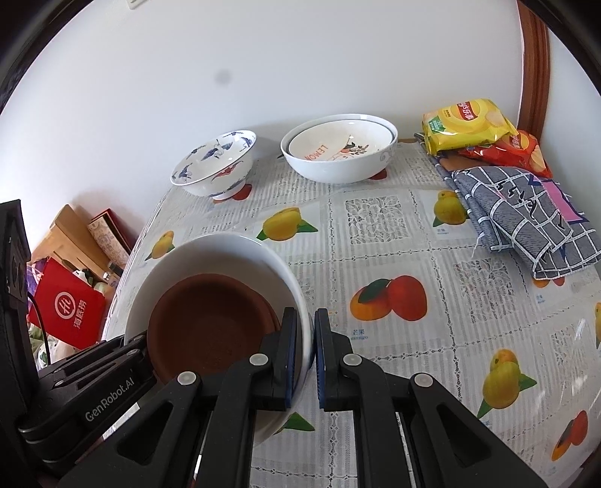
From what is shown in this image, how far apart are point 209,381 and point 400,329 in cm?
19.6

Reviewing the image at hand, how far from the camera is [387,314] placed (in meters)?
0.225

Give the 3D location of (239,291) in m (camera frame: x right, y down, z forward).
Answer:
(-0.036, 0.019, 0.120)

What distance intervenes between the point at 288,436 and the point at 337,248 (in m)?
0.223

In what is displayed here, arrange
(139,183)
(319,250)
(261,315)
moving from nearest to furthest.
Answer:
(261,315), (319,250), (139,183)

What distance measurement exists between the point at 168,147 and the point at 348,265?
1.681 ft

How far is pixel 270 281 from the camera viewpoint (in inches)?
5.16

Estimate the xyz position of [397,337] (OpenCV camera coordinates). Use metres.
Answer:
(0.092, 0.081, 0.208)

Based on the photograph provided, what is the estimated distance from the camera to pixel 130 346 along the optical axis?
9.4 cm

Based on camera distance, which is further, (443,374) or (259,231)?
(259,231)

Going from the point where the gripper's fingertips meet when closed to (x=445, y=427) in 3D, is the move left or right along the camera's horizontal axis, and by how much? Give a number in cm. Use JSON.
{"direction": "right", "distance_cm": 4.2}

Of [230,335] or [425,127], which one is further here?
[425,127]

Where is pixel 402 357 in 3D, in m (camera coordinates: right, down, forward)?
(0.093, 0.098, 0.195)

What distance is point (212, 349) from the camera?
0.383 ft

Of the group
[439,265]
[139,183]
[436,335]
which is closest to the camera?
[436,335]

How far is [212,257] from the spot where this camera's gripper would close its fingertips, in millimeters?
72

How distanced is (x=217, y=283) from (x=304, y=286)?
0.155 meters

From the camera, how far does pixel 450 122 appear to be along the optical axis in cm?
29.9

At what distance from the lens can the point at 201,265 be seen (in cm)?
14.3

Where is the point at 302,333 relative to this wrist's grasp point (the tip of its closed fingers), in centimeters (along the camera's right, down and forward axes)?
(-0.2, -0.5, -3.7)

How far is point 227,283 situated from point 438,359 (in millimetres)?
202

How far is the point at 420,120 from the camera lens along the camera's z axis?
40.1 cm

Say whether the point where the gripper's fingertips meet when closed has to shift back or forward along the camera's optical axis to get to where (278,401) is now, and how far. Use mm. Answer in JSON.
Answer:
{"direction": "back", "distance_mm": 66}

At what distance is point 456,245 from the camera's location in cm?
25.1

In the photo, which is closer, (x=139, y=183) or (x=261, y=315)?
(x=261, y=315)

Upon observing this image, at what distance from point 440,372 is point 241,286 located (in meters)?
0.198

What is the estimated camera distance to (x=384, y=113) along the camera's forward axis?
401 millimetres
